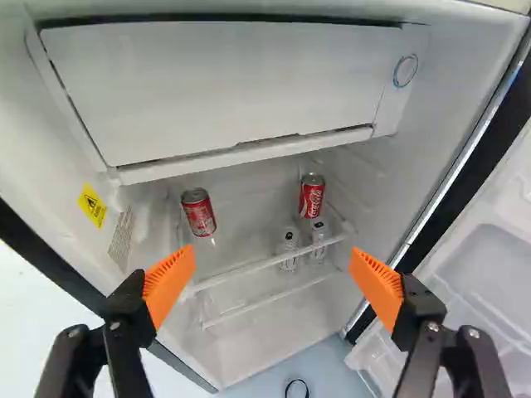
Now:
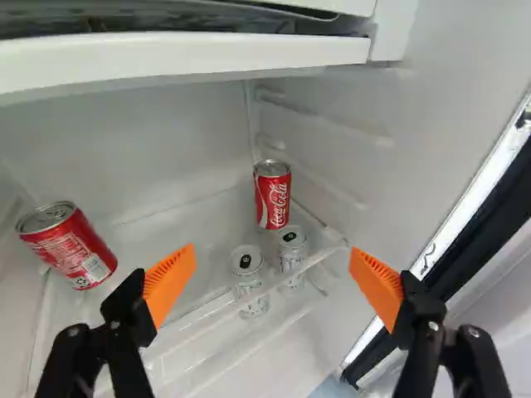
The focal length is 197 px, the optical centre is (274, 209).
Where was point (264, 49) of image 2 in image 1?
[319, 143]
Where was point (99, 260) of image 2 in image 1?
[212, 222]
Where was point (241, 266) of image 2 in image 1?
[286, 238]
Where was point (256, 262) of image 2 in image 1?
[295, 237]
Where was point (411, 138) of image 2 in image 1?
[396, 175]
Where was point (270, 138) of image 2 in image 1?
[314, 154]
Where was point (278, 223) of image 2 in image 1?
[312, 214]
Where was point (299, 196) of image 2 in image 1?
[329, 198]
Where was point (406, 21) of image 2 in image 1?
[396, 117]
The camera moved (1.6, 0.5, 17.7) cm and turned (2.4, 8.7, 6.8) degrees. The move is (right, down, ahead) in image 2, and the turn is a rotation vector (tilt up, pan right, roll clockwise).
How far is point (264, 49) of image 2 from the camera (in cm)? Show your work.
Match in image 1: (319, 143)
Lens distortion: small
With the camera's turn undone = (319, 143) rotated by (-2.4, -8.7, -6.8) degrees = (281, 150)
Shift in y = 150 - 49 = 101 px
Pixels from centre = 150 - 209 = -59 px
Depth = (focal length * move down - pixels from centre * move ahead) / shift = (197 * 0.5 - (-59) * 17.7) / 101 = (98.5 - (-1044.3)) / 101 = 1142.8 / 101 = 11.3 cm
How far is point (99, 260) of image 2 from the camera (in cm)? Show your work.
Match in image 1: (212, 222)
Lens distortion: small
With the camera's turn undone = (212, 222) rotated by (-2.4, -8.7, -6.8) degrees = (180, 241)
Shift in x = 180 - 99 = 81 px
Pixels from centre = 180 - 274 = -94 px
Depth = (focal length * move right - pixels from centre * move ahead) / shift = (197 * 1.6 - (-94) * 17.7) / 81 = (315.2 - (-1663.8)) / 81 = 1979 / 81 = 24.4 cm
